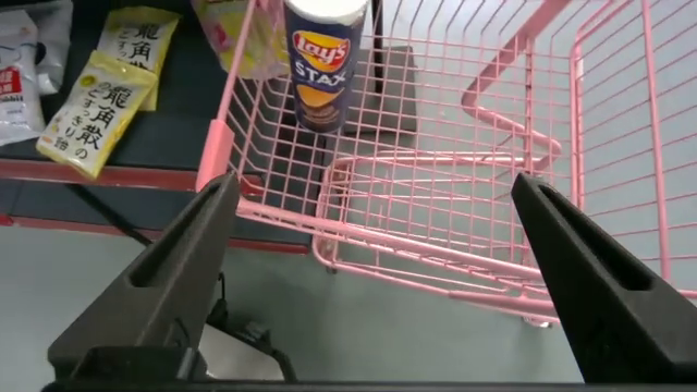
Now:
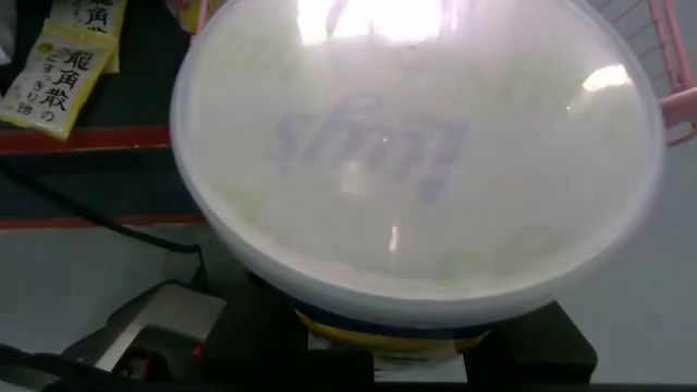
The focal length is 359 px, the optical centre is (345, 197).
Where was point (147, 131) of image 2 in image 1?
[176, 174]
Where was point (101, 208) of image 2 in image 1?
[136, 222]
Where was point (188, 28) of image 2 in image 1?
[226, 68]
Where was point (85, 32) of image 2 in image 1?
[127, 66]
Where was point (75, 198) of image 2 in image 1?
[114, 209]
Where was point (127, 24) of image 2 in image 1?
[169, 59]
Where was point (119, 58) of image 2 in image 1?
[157, 95]
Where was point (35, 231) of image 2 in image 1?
[76, 235]
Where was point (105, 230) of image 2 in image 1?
[138, 242]
